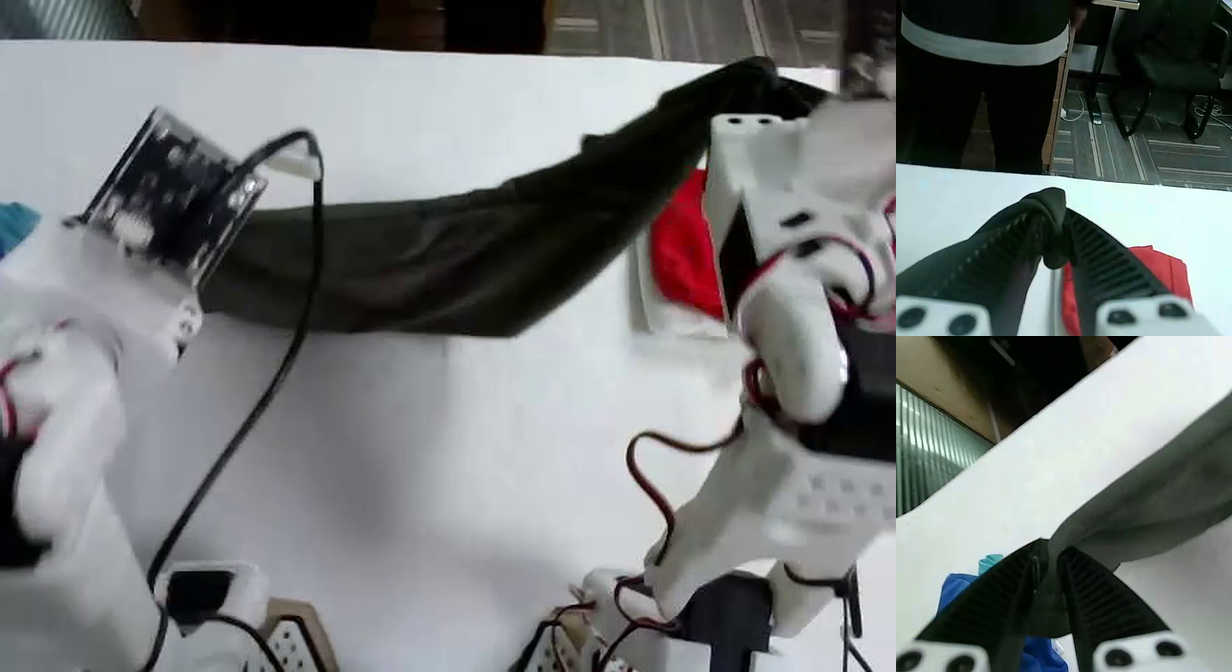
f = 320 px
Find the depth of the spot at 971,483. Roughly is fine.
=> About 23 inches
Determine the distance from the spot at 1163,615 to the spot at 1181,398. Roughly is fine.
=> About 11 inches
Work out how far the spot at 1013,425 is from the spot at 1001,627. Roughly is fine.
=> About 65 inches
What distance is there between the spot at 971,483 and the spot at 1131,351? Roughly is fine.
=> About 14 inches
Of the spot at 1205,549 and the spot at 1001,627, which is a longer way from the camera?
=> The spot at 1205,549
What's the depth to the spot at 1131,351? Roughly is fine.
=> About 20 inches
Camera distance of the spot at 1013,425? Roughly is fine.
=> About 65 inches
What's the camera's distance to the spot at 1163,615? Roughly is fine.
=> About 13 inches
